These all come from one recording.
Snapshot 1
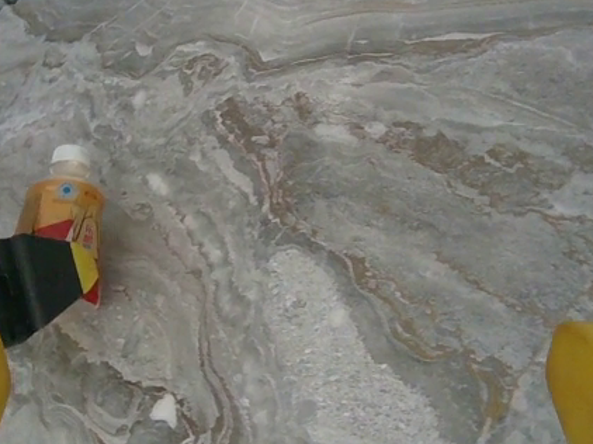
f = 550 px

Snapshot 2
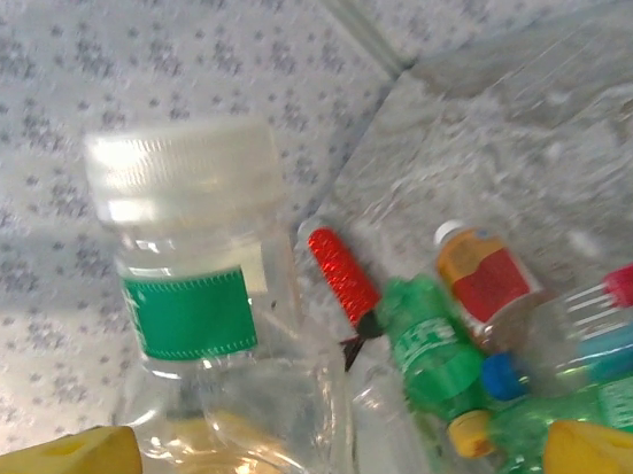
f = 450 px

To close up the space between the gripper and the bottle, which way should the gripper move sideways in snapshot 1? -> left
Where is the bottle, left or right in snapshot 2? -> right
